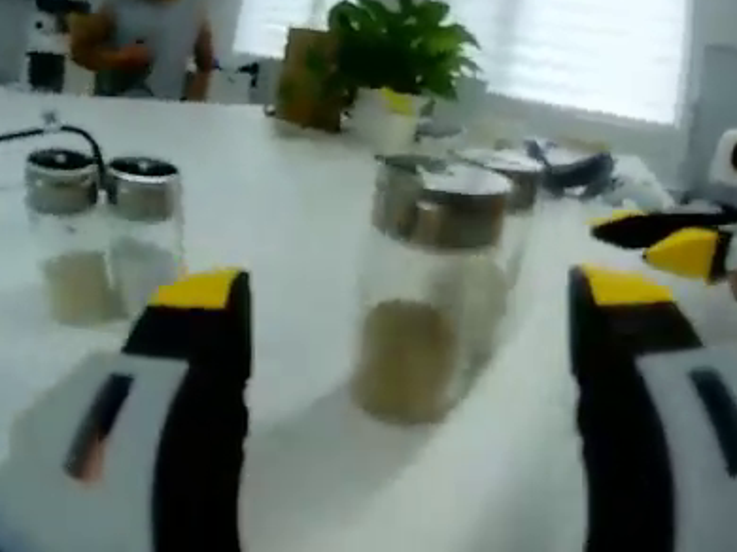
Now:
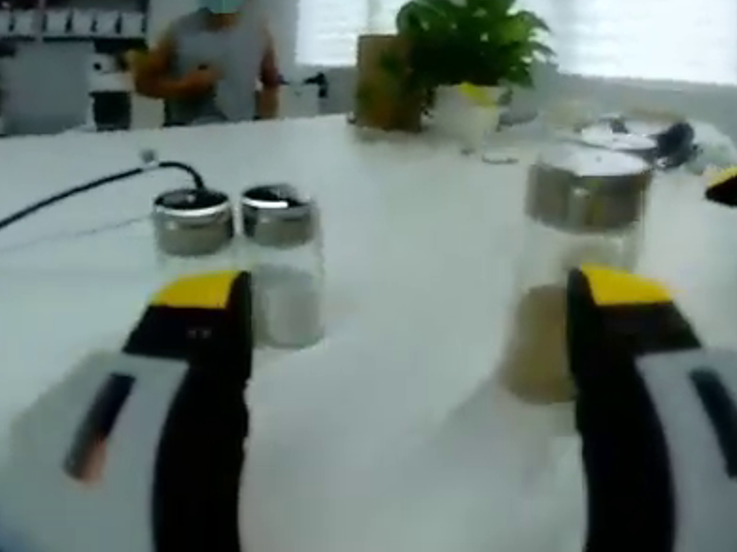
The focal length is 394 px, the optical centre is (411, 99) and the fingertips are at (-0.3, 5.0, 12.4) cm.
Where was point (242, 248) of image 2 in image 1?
[105, 216]
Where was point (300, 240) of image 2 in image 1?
[162, 215]
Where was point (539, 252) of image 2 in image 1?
[386, 266]
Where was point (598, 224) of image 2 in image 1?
[447, 244]
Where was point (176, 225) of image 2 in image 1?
[43, 183]
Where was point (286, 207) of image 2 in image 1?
[148, 180]
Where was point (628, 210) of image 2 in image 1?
[483, 234]
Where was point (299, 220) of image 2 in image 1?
[159, 194]
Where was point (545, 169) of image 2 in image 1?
[399, 179]
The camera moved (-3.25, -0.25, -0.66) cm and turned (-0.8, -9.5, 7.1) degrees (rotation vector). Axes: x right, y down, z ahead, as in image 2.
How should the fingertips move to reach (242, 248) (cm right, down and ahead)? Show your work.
Match in image 1: (105, 216)
Lens distortion: too large to triangulate
Depth ≈ 18.0 cm
Right of the camera ≈ -8.7 cm
Down from the camera ≈ 7.7 cm
Offset = (right, down, depth) - fingertips = (-8.7, 7.7, 18.0) - (-0.3, 5.0, 12.4) = (-8.4, 2.7, 5.6) cm
Would closing now pinch that exact spot? no
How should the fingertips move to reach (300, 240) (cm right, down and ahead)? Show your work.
Match in image 1: (162, 215)
Lens distortion: too large to triangulate
Depth ≈ 18.5 cm
Right of the camera ≈ -5.7 cm
Down from the camera ≈ 7.2 cm
Offset = (right, down, depth) - fingertips = (-5.7, 7.2, 18.5) - (-0.3, 5.0, 12.4) = (-5.4, 2.2, 6.1) cm
Would closing now pinch that exact spot? no
